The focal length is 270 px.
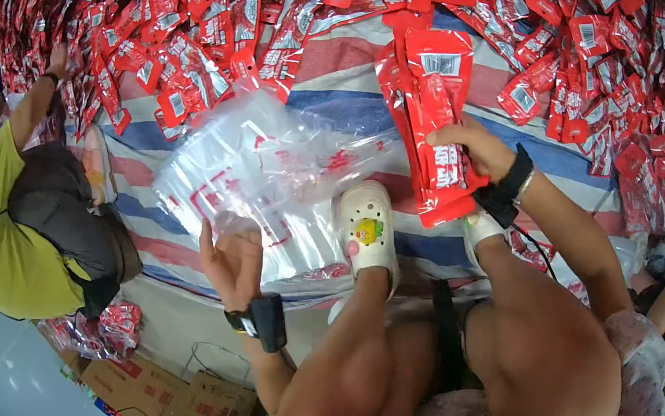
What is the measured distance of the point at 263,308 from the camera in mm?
283

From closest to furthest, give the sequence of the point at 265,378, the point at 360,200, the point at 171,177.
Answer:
the point at 265,378 → the point at 360,200 → the point at 171,177

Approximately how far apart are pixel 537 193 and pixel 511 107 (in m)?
0.224

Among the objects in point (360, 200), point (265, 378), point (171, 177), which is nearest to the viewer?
point (265, 378)

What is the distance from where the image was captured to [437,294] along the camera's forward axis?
0.396 meters

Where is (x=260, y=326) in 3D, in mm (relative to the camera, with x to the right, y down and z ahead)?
(-82, 135, 279)

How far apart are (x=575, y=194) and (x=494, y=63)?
37.2 centimetres

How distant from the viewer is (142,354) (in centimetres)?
112.4

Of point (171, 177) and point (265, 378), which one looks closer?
point (265, 378)

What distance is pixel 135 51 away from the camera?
414mm

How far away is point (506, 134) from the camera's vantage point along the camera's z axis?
1.336 ft

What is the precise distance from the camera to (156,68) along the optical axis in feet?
1.376

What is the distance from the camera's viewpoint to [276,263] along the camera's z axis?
1.952 feet

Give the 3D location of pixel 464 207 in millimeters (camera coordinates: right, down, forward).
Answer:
(179, 0, 337)

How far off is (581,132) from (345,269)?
591mm

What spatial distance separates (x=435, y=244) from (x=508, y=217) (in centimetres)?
25.6

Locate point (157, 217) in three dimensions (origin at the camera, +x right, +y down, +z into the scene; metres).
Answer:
(-0.463, 0.028, 0.609)

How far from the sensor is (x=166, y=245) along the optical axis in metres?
0.657

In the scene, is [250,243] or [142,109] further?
[142,109]

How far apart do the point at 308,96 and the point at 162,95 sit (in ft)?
1.059

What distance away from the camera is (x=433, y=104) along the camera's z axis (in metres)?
0.275

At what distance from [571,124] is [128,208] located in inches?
43.95

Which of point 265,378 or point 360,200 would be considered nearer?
point 265,378
